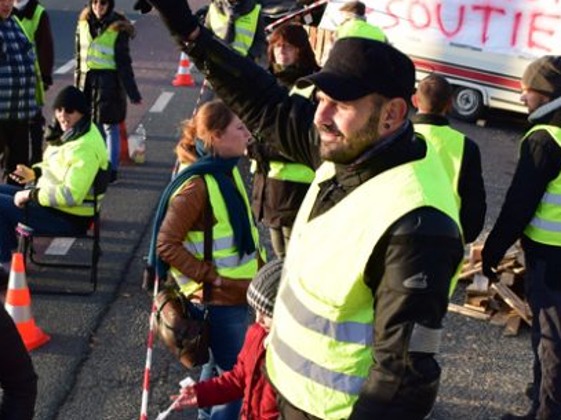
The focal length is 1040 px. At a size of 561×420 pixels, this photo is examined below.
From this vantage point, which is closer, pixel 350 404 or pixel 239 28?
pixel 350 404

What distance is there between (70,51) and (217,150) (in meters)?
13.3

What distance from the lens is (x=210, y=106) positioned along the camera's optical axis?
16.0 feet

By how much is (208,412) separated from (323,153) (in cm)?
249

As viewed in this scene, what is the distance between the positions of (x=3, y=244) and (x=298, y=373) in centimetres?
450

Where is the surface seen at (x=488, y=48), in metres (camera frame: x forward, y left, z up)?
(13.46, -2.62, 2.03)

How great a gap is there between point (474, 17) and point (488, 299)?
271 inches

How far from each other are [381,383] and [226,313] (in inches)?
89.7

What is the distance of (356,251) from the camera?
2904 mm

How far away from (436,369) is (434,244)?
1.08 feet

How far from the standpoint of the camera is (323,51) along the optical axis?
48.4 feet

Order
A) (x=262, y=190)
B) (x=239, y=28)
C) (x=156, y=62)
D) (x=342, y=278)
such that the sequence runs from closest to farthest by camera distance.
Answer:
(x=342, y=278)
(x=262, y=190)
(x=239, y=28)
(x=156, y=62)

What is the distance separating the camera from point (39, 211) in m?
7.19

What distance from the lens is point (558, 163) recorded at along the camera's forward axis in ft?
18.0

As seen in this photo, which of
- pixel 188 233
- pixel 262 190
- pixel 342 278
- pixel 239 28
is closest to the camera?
pixel 342 278

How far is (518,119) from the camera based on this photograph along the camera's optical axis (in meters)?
14.2

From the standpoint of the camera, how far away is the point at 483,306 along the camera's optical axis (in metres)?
7.52

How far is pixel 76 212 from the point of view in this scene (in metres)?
7.26

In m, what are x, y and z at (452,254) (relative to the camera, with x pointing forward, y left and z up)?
(2.78, -0.45, -0.12)

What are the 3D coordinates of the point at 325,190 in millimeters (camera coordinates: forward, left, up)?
(3169, -136, 58)

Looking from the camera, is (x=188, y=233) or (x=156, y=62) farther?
(x=156, y=62)

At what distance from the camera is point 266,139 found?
13.1 feet

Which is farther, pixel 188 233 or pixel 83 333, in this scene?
pixel 83 333
